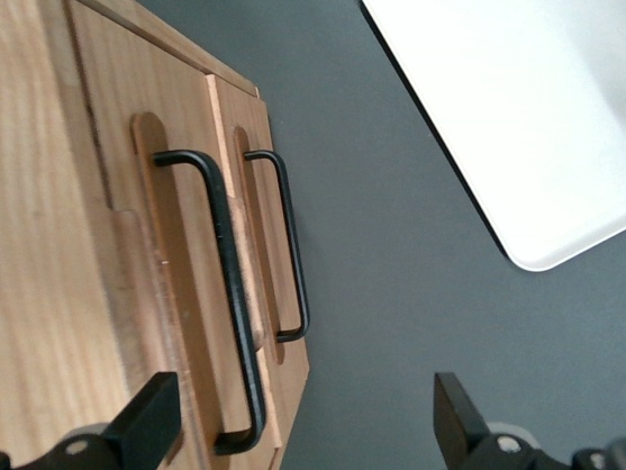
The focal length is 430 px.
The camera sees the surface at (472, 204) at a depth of 472mm.
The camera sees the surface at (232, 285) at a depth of 231mm.
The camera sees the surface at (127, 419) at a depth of 112mm.
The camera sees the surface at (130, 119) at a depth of 215mm.
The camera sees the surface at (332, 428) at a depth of 546mm.
